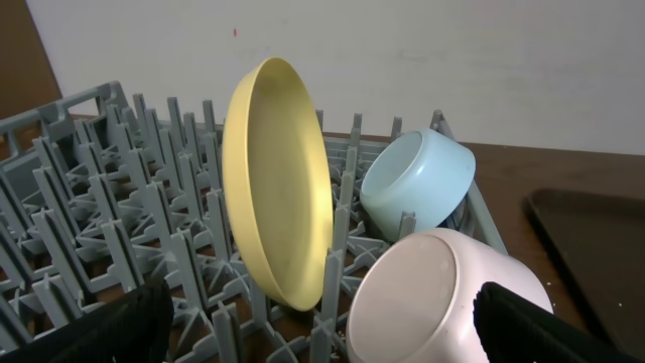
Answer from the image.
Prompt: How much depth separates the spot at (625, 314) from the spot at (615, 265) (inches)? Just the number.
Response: 2.0

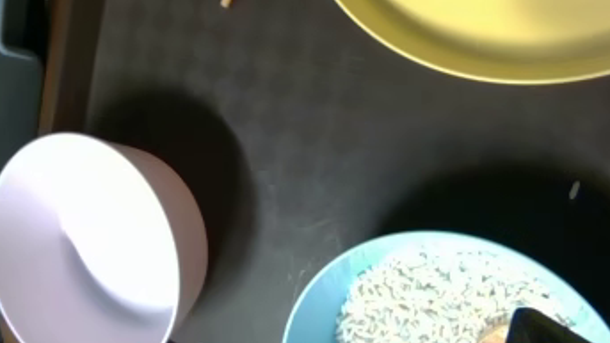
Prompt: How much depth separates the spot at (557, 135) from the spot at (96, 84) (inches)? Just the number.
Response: 2.9

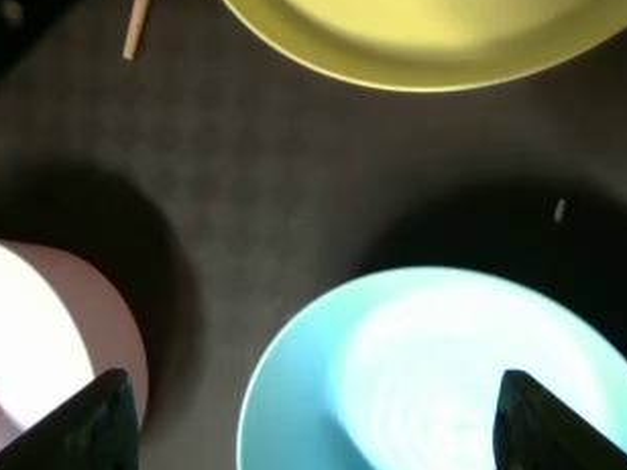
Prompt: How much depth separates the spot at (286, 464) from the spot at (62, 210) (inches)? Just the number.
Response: 2.4

